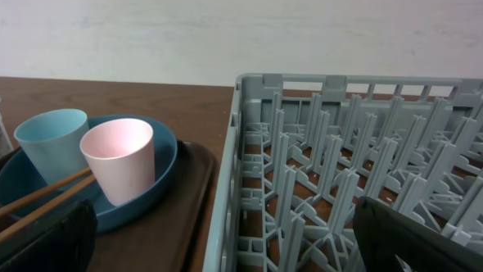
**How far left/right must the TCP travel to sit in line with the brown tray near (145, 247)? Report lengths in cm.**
Left: 7.5 centimeters

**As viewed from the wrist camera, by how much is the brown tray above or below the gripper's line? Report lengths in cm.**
Down: 15.5 centimeters

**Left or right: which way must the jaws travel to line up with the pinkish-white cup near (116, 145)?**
Left

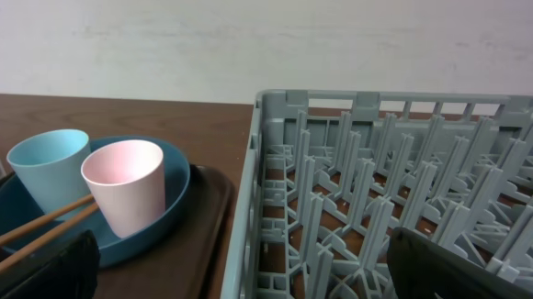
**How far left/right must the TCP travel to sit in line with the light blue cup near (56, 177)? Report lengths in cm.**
Left: 17.5 centimeters

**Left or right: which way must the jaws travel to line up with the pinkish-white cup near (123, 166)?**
Left

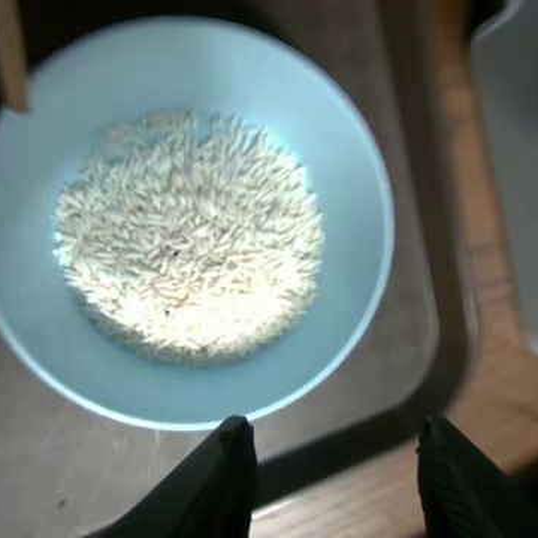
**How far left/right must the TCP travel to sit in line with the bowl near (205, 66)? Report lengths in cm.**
Left: 3.9 centimeters

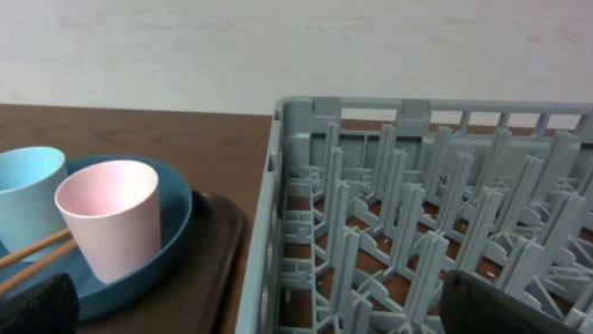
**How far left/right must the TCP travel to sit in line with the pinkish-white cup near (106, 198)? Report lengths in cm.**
Left: 12.2 centimeters

